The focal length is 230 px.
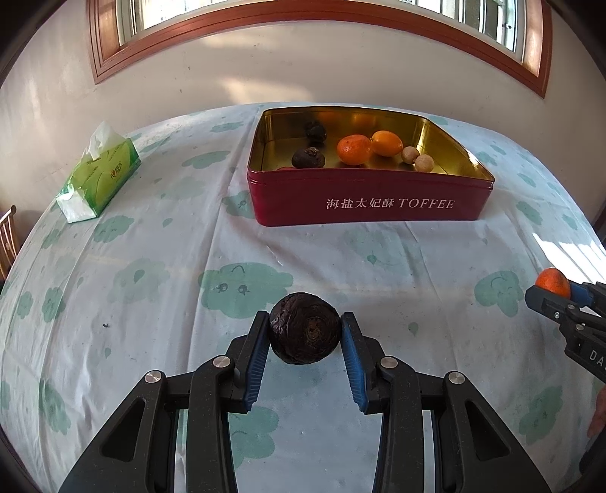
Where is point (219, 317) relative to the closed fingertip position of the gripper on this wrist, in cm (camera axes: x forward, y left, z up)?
(1.1, 5.5, -0.5)

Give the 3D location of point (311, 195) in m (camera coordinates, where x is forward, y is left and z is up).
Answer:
(0.170, -0.006, 0.045)

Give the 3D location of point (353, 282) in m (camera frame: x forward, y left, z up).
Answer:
(0.157, -0.034, -0.018)

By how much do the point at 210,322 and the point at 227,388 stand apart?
8.1 centimetres

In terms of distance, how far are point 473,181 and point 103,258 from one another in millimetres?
365

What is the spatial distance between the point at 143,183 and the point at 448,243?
369 millimetres

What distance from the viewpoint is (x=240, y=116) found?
387mm

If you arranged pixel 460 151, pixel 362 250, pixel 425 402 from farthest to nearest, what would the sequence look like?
pixel 460 151 > pixel 362 250 > pixel 425 402

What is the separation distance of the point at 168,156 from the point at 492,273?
44.4 centimetres

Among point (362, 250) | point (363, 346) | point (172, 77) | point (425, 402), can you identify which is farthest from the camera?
point (172, 77)

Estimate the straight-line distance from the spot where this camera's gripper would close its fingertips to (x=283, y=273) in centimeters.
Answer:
4.2

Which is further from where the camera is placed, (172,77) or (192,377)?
(172,77)

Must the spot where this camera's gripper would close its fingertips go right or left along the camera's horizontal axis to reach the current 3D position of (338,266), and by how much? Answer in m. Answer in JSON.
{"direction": "right", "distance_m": 0.025}

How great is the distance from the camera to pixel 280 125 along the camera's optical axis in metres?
0.28

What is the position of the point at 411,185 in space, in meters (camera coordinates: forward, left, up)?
(0.165, -0.084, 0.056)

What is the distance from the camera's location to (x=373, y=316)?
0.14m

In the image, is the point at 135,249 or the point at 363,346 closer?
the point at 363,346

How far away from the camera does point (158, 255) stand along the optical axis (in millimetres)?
175

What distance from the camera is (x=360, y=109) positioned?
26.7 cm

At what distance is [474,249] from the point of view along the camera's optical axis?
173 mm

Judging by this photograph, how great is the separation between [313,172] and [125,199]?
25.6cm

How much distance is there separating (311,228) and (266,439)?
15.5cm

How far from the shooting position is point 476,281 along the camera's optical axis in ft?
0.50

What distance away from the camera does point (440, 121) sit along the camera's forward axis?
0.41 metres

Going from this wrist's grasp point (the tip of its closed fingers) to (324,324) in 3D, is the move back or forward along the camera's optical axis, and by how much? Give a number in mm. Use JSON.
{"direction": "back", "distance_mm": 23}

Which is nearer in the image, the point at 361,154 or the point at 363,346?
the point at 363,346

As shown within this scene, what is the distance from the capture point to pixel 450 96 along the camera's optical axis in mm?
463
